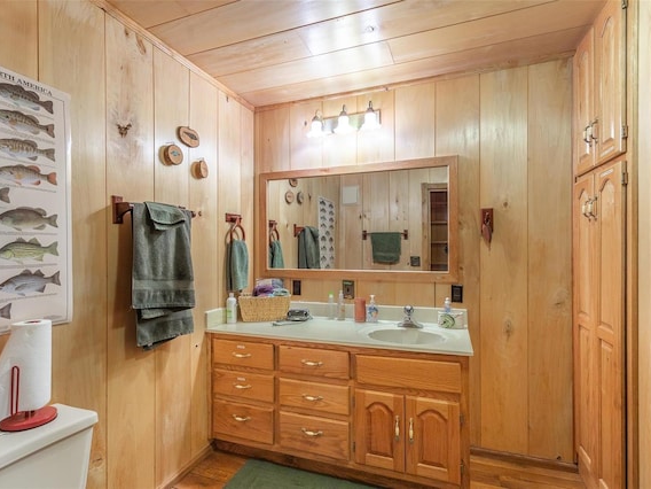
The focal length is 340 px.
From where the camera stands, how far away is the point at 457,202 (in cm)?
215

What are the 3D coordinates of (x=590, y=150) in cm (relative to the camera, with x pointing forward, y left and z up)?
(170, -132, 46)

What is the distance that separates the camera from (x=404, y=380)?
5.64ft

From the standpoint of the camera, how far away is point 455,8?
1.57 meters

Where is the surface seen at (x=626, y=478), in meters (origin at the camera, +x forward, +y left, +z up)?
(1.38, -1.21, -0.94)

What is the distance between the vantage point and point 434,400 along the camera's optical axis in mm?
1672

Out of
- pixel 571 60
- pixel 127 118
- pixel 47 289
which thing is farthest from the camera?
pixel 571 60

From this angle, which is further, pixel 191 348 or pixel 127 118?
pixel 191 348

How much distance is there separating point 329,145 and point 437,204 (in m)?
0.87

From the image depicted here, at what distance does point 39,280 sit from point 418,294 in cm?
191

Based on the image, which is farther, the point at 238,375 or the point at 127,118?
the point at 238,375

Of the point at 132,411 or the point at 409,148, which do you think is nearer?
the point at 132,411

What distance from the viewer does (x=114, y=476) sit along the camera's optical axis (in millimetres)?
1547

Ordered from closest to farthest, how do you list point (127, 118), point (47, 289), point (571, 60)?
point (47, 289), point (127, 118), point (571, 60)

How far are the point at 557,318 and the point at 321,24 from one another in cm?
204

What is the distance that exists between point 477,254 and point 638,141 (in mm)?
965

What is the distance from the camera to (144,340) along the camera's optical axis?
1593 mm

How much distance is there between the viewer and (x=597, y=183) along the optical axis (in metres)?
1.63

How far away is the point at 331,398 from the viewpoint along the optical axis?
1.85 m

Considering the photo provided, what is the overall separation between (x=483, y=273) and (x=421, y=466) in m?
1.12

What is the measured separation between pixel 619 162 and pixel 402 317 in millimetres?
1351

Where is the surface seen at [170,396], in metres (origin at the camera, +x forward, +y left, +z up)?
(1.85, 0.83, -0.81)

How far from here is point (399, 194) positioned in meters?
2.27
